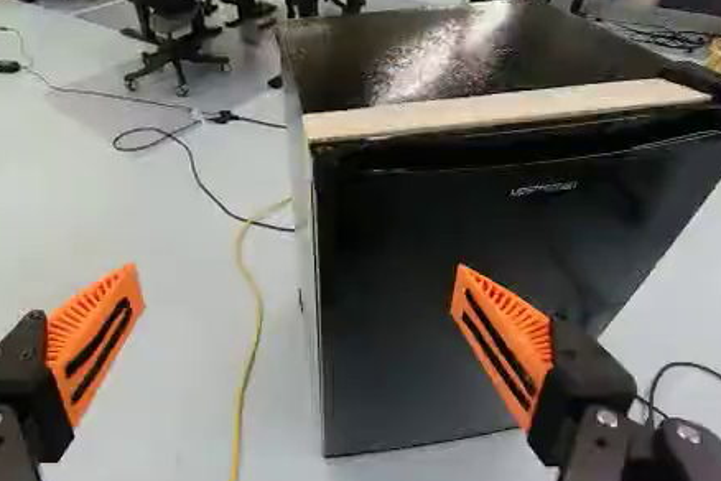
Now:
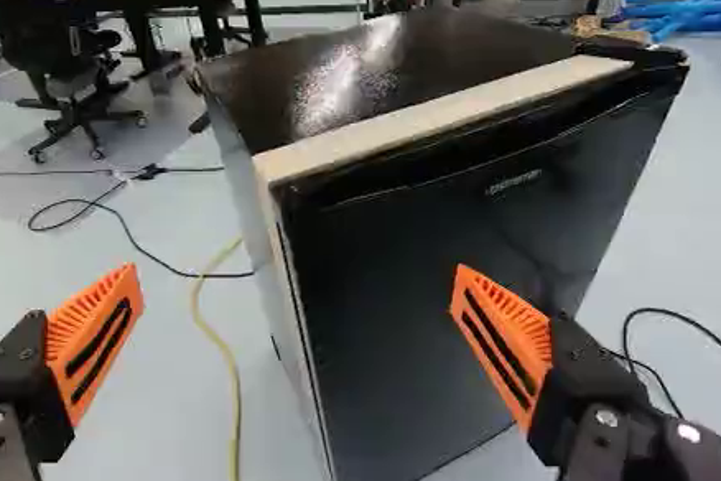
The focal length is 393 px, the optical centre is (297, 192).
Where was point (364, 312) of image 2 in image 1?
[377, 276]
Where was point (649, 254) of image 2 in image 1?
[715, 310]
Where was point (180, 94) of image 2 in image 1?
[267, 47]
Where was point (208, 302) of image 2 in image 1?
[250, 247]
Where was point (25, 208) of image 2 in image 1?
[112, 128]
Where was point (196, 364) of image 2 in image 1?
[229, 297]
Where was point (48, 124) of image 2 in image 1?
[145, 55]
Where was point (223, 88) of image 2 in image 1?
[295, 49]
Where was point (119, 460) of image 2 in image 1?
[149, 357]
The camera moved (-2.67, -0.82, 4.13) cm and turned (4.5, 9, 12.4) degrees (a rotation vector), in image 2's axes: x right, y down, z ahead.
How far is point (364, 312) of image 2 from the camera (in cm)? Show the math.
Match in image 1: (377, 276)
Lens distortion: small
Corrected for the turn = (377, 276) rotated by (-4.5, -9, -12.4) degrees = (335, 294)
Parallax in x = 335 − 364 = -29 px
Pixels from centre = 335 − 297 = 38 px
Depth = (focal length × move right − pixels from centre × move ahead) ÷ parallax = (393 × (-2.67) − 38 × 4.13) ÷ (-29) = (-1049.31 − 156.94) ÷ (-29) = -1206.25 ÷ (-29) = 41.6 cm
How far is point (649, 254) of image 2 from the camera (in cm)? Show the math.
Match in image 1: (715, 310)
Lens distortion: too large to triangulate
Depth ≈ 115.6 cm
